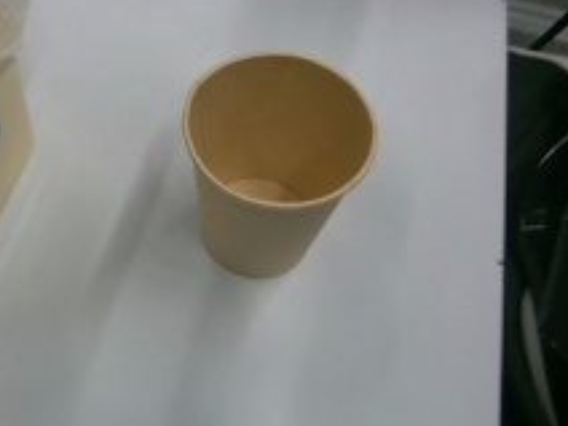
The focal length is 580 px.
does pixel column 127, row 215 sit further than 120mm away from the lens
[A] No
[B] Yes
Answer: B
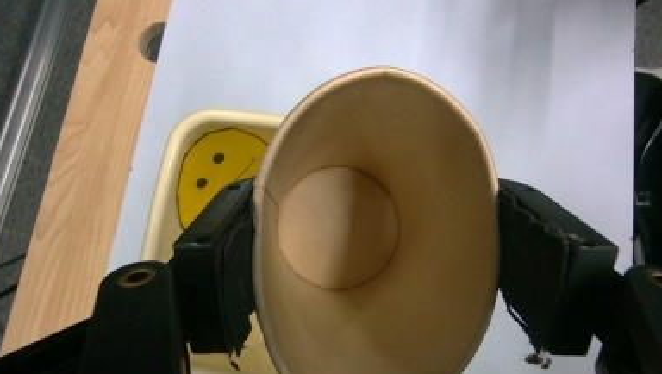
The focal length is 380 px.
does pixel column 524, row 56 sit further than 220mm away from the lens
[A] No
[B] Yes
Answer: B
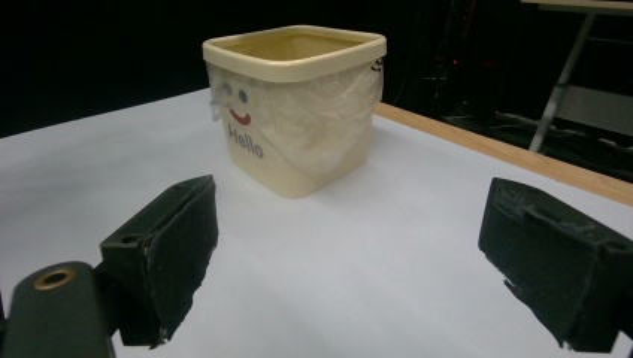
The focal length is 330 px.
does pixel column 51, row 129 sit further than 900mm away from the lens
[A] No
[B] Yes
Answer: A
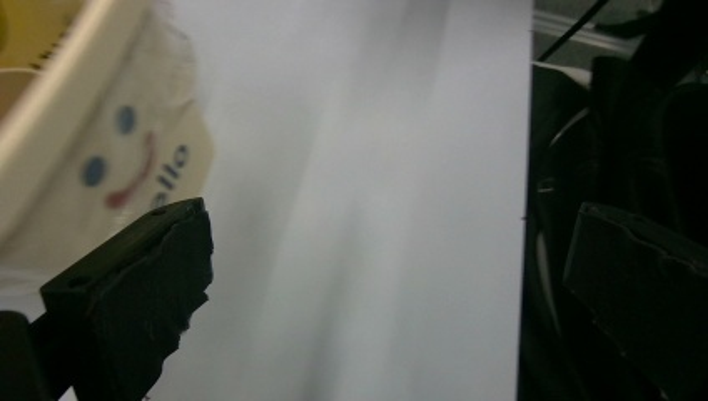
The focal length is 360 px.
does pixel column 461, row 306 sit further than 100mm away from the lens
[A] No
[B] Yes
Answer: B
